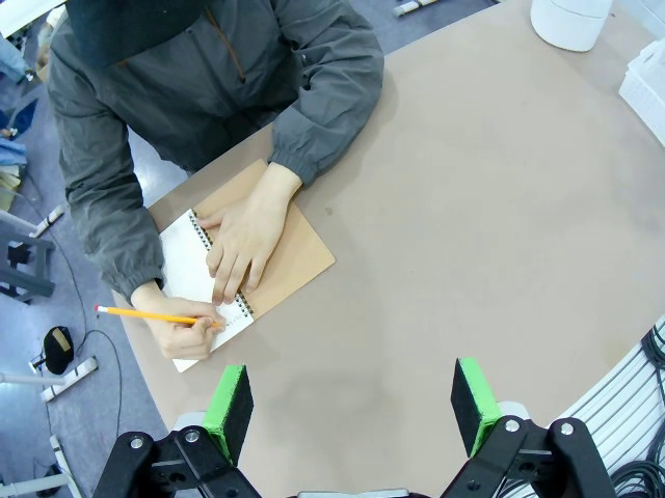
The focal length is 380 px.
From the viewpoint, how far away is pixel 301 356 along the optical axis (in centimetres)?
47.6

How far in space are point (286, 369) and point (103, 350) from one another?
1.449 metres

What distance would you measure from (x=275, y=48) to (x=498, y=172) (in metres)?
0.394

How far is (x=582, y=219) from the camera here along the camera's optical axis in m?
0.445

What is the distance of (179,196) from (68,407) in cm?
163.5

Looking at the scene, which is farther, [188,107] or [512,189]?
[188,107]

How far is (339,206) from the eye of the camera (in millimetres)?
516

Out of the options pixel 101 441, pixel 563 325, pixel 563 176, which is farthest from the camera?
pixel 101 441

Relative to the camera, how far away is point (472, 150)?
0.500 m

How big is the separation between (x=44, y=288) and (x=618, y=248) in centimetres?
221.8

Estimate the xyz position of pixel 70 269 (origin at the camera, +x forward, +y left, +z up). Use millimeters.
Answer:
(1636, 1366, -78)

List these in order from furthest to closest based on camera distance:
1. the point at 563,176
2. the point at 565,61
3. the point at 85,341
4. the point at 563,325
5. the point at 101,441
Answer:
the point at 85,341 > the point at 101,441 > the point at 565,61 > the point at 563,176 > the point at 563,325

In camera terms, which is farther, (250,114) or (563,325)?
(250,114)

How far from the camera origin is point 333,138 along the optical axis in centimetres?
48.6

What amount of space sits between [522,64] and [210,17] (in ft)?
1.627

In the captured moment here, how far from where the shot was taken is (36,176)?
6.226ft

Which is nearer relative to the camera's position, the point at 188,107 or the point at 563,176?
the point at 563,176

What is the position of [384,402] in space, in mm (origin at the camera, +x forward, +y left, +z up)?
(442, -66, -184)

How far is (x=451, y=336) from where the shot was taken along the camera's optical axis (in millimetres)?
446

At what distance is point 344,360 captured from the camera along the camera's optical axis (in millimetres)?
464

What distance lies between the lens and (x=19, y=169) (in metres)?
1.926

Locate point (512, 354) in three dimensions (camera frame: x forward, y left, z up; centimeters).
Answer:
(42.5, -22.7, -12.6)

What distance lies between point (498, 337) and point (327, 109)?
37.3cm
